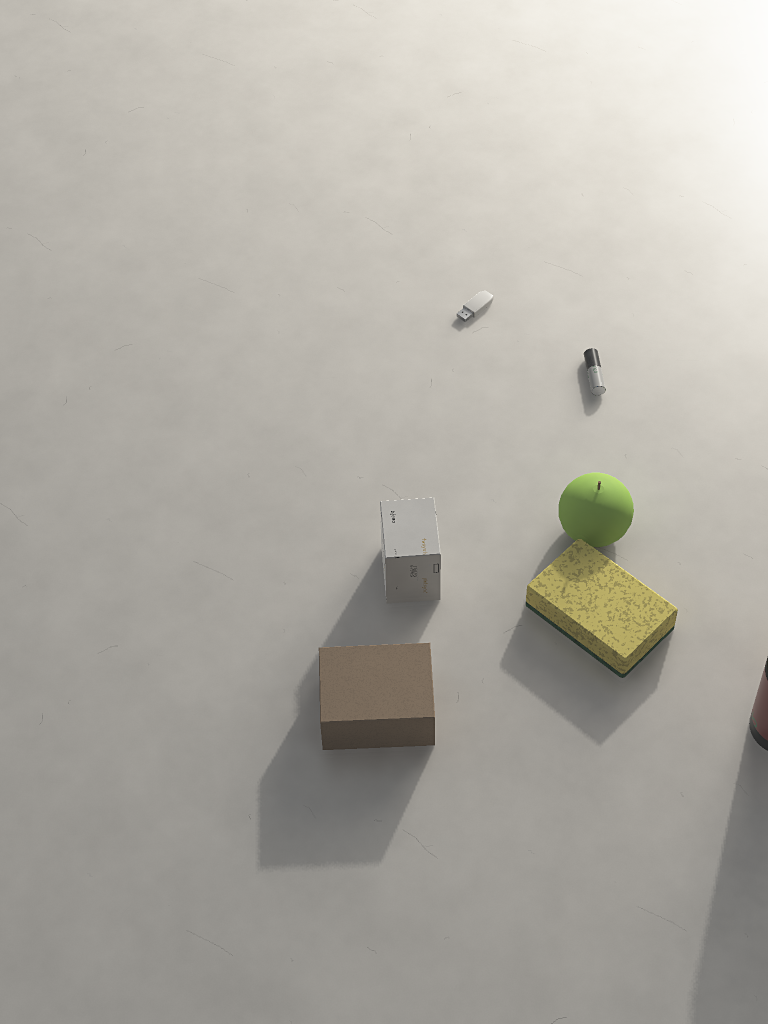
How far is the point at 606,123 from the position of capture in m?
1.978

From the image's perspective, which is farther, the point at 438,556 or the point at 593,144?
the point at 593,144

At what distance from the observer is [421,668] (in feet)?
4.930

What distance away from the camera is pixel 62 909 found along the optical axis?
1.429m

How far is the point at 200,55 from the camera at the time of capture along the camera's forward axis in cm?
206.0

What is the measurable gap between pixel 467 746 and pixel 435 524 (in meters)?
0.196

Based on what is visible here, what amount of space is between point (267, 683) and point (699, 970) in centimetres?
43.6

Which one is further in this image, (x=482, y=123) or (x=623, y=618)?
(x=482, y=123)

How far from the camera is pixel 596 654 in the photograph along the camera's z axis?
155.4cm

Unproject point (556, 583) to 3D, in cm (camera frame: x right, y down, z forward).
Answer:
(15.2, 6.3, 157.2)

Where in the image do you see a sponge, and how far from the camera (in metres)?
(601,607), 1.556 metres

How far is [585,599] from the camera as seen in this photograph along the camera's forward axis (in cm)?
156.2

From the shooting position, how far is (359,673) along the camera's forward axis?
4.924ft

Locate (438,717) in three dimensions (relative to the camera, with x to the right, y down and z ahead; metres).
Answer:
(0.047, 0.176, 1.529)

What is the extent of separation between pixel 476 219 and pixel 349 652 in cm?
58.6

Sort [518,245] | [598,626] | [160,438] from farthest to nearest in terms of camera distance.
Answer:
[518,245] > [160,438] > [598,626]

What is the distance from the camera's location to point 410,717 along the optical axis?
4.838ft

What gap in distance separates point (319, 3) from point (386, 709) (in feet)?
3.273
